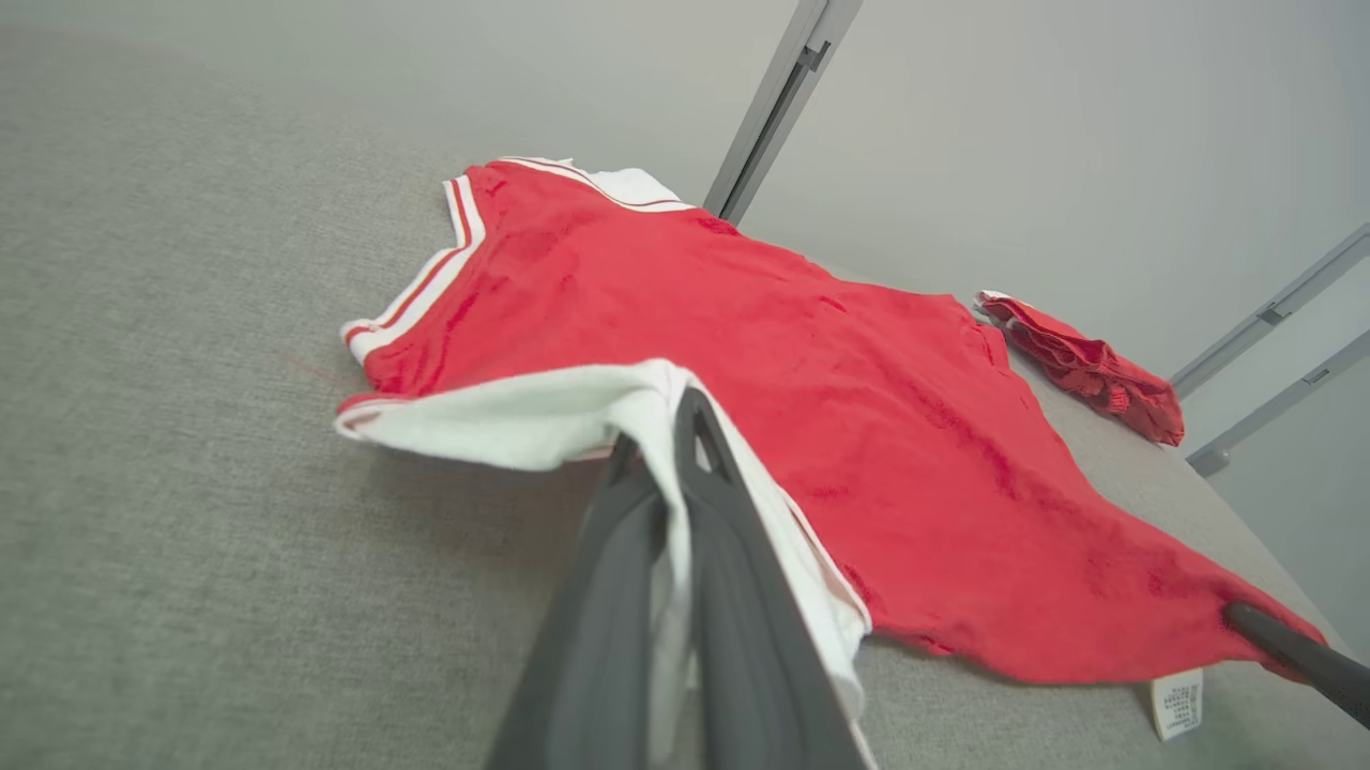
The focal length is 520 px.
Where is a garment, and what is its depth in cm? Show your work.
Pixel: (1125, 391)
Opposite edges: (1065, 389), (1096, 340)
Span in pixels = sqrt((1096 - 1065)^2 + (389 - 340)^2) = 58 px
Actual span ≈ 5.0 cm
Distance = focal length * actual span / span in pixels = 520 * 5.0 / 58 = 44.8 cm
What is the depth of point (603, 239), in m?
0.315
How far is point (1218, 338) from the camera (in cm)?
102.5
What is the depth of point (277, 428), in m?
0.168
